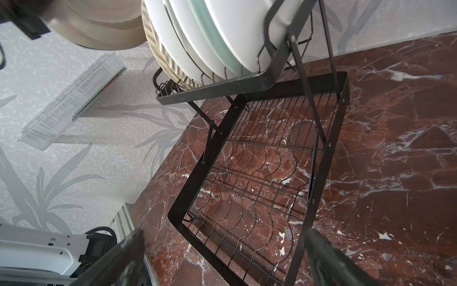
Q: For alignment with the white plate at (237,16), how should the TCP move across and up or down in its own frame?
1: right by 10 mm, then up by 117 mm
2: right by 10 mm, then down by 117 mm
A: 1
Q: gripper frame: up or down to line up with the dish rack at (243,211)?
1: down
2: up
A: 1
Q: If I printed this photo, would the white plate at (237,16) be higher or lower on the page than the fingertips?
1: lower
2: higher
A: 2
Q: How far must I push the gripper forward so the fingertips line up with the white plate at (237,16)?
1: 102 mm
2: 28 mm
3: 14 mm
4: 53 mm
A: 1
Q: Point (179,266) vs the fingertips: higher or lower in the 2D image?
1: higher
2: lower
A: 2
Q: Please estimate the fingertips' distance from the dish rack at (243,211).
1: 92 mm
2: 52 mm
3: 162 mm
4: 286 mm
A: 4
